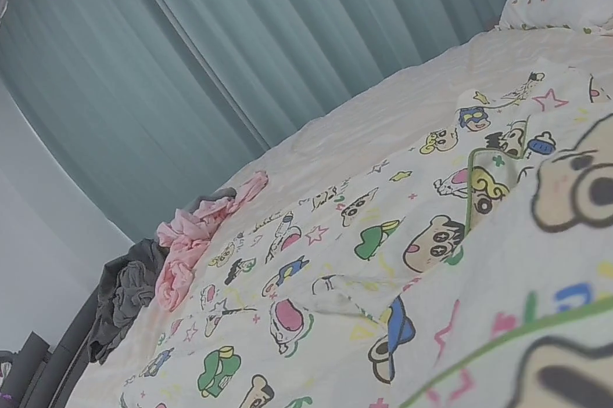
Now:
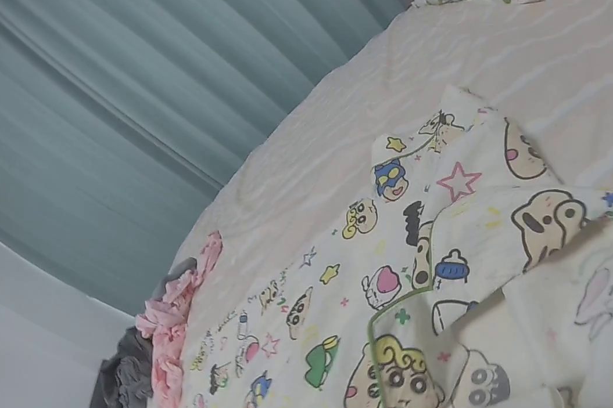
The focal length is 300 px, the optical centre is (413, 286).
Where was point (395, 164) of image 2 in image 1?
[480, 110]
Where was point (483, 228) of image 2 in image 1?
[573, 121]
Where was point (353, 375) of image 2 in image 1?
[416, 238]
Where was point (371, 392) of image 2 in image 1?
[434, 252]
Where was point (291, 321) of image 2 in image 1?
[347, 213]
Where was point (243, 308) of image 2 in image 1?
[291, 209]
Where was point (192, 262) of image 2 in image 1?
[231, 191]
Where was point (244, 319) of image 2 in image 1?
[288, 219]
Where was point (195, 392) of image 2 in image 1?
[207, 284]
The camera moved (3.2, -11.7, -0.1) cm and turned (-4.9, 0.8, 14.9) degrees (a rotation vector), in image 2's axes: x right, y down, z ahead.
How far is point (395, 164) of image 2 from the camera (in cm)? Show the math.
Same point in image 1: (480, 110)
Lens distortion: too large to triangulate
Estimated depth ~ 29.1 cm
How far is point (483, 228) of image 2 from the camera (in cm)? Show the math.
Same point in image 1: (573, 121)
Lens distortion: too large to triangulate
Estimated depth ~ 16.2 cm
